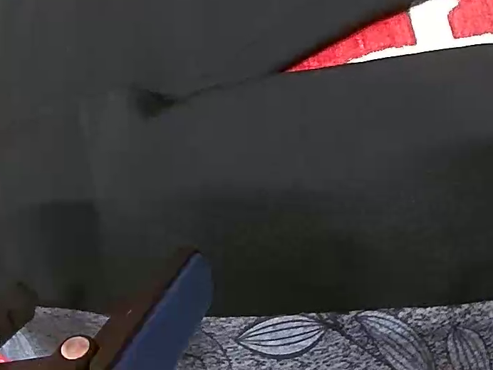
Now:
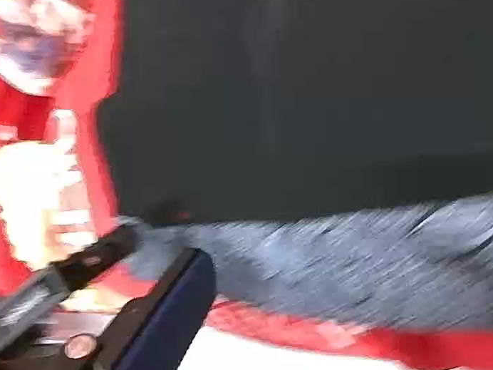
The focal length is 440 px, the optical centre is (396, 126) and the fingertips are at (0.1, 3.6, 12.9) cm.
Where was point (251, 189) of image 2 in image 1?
[84, 282]
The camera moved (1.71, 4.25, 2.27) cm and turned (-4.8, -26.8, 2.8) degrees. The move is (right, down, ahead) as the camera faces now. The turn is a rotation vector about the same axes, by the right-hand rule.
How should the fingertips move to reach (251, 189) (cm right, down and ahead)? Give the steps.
Match in image 1: (84, 282)
Lens distortion: too large to triangulate
Estimated depth ≈ 24.6 cm
Right of the camera ≈ -8.5 cm
Down from the camera ≈ 3.7 cm
From the fingertips = (right, down, depth) − fingertips = (-8.5, 3.7, 24.6) − (0.1, 3.6, 12.9) = (-8.6, 0.1, 11.7) cm
Between the fingers? no
